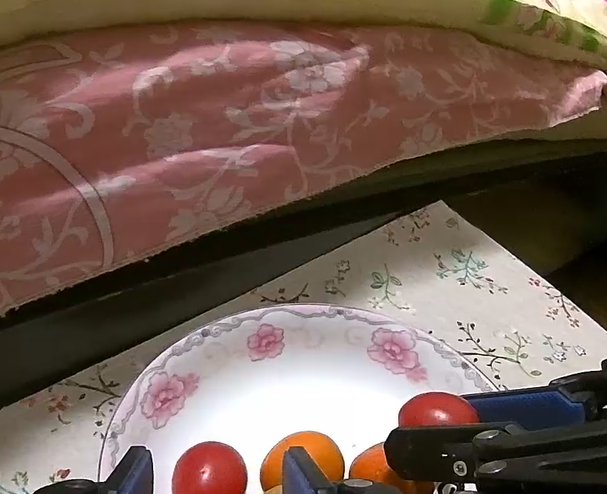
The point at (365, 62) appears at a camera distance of 29 centimeters.
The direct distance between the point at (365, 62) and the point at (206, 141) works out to 11 centimeters.
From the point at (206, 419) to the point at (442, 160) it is 25 centimeters.
